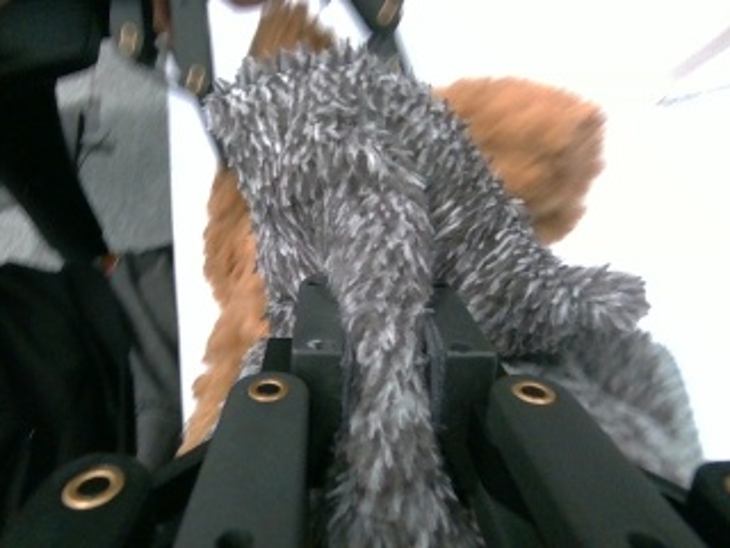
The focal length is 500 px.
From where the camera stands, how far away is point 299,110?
0.127 m

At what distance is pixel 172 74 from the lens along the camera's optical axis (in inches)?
6.02

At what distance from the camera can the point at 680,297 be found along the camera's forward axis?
0.246m

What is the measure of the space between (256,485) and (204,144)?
30.2 centimetres

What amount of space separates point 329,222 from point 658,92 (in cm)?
27.9

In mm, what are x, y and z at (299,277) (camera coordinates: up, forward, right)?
(-1, 119, -16)

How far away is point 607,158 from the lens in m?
0.288

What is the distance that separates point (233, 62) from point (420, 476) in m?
0.350

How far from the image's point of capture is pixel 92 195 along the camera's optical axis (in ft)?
3.979

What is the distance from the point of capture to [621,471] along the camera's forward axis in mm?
60

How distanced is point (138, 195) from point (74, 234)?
77.7cm

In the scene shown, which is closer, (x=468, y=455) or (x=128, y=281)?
(x=468, y=455)

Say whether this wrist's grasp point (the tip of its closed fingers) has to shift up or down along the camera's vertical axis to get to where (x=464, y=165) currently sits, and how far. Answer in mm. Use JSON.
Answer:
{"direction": "up", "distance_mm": 37}

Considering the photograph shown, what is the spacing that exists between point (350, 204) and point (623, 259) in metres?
0.202

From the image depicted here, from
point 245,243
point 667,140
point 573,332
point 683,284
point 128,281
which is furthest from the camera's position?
point 128,281

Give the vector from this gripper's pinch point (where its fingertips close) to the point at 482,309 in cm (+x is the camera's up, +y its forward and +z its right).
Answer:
(0.0, 0.4, 2.8)

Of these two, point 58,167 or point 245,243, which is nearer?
point 245,243

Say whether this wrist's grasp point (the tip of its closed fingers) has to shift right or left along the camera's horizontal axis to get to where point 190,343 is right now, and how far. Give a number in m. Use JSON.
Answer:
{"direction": "left", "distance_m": 0.091}

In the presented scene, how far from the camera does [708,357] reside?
0.761ft

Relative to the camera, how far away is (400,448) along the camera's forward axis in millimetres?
74

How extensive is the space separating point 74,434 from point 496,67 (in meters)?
0.351

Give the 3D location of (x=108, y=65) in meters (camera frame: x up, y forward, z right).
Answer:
(0.644, 1.452, -0.790)

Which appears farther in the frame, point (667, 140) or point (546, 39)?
point (546, 39)

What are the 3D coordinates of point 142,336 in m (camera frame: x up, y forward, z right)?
(-0.048, 0.363, -0.170)

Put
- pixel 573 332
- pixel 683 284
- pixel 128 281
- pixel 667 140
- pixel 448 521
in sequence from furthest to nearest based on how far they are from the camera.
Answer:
pixel 128 281, pixel 667 140, pixel 683 284, pixel 573 332, pixel 448 521

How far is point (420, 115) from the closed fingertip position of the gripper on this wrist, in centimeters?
5.8

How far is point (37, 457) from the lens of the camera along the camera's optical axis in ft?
0.851
